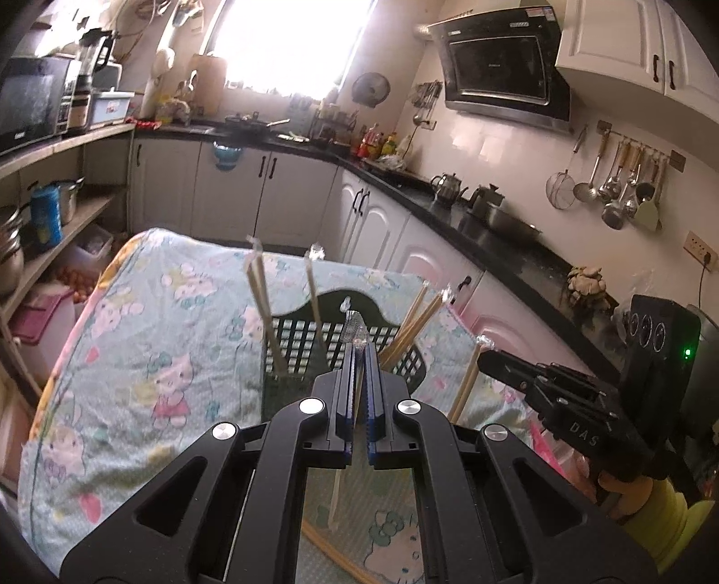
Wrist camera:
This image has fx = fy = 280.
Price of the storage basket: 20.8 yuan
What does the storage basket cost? 20.8 yuan.
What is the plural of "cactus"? The plural of "cactus" is "cacti" or "cactuses".
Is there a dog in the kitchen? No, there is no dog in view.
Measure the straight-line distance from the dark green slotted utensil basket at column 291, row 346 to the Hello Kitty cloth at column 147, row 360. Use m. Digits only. 0.212
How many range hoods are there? Just one.
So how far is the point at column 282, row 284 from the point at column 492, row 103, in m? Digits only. 1.387
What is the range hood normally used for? Removing cooking smoke and fumes.
